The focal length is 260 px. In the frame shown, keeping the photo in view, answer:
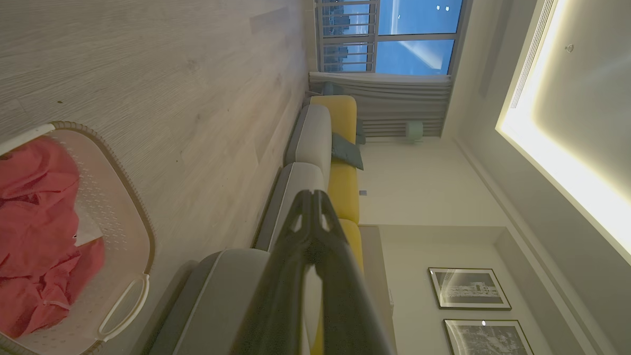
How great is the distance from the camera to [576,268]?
237.2cm

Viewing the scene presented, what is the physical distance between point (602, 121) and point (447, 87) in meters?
1.98

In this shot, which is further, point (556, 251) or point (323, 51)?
point (323, 51)

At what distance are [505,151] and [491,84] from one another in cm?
110.9

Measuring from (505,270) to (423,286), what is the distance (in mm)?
1003

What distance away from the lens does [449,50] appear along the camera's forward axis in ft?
13.72

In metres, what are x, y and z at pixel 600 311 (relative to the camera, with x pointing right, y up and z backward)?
(2.484, -1.182, -2.113)

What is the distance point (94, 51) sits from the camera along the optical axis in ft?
1.66

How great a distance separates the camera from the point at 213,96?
39.65 inches

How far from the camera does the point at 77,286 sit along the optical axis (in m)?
0.41

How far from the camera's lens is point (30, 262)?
333 mm

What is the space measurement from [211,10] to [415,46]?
404.0 centimetres

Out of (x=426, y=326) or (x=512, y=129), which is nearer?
(x=426, y=326)

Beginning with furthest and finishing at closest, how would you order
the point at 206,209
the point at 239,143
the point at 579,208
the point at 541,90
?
the point at 541,90
the point at 579,208
the point at 239,143
the point at 206,209

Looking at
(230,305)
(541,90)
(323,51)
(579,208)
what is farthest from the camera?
(323,51)

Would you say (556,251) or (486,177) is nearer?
(556,251)

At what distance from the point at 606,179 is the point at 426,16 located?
315.0 centimetres

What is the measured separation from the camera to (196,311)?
671 mm

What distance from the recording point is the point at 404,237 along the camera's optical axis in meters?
2.95

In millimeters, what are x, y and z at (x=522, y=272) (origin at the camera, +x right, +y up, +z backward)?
(2130, -978, -2606)

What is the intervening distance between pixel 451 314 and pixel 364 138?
8.531 feet

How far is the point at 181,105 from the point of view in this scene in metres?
0.81

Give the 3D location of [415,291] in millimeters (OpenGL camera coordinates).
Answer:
(988, -1138, -2590)
